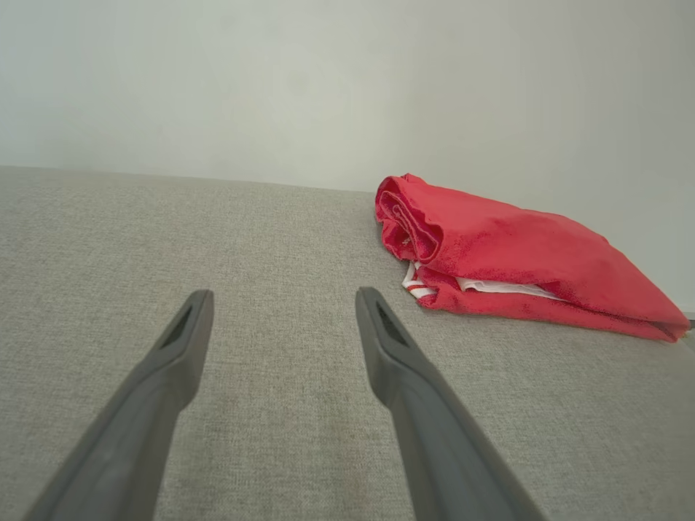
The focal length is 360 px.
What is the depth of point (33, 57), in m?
0.442
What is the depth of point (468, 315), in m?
0.231
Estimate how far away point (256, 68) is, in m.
0.457
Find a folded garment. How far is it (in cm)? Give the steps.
Position in the image: (515, 255)
Edges: (381, 231), (683, 313)
Span in the image = √((683 - 381)² + (313 - 231)²) = 313 px
Actual span ≈ 22.2 cm
Distance from the camera = focal length · actual span / span in the image = 360 · 22.2 / 313 = 25.5 cm
